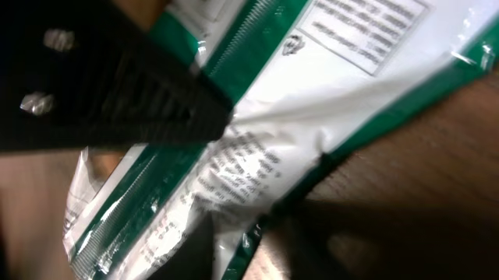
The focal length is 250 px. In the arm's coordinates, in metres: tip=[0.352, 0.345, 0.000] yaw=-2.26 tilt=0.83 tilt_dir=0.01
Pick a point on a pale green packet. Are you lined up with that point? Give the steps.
Pale green packet: at (357, 61)
Going straight down, the gripper lands at: (261, 227)
Gap right in the picture ≈ 0.041 m
Gap up in the picture ≈ 0.059 m
Picture right, in the arm's axes = (cos(yaw), sin(yaw)) = (cos(-2.26), sin(-2.26)) = (-0.636, -0.772)
Picture up, in the arm's axes = (-sin(yaw), cos(yaw)) = (0.772, -0.636)
Move = gap right * picture right + gap up * picture up = 0.041 * (-0.636, -0.772) + 0.059 * (0.772, -0.636) = (0.019, -0.069) m
Target = tip + move = (0.352, 0.345) + (0.019, -0.069) = (0.371, 0.276) m
Distance to move = sqrt(0.019^2 + (-0.069)^2) = 0.072 m
Lined up (within 0.02 m)? 0.072 >= 0.02, so no
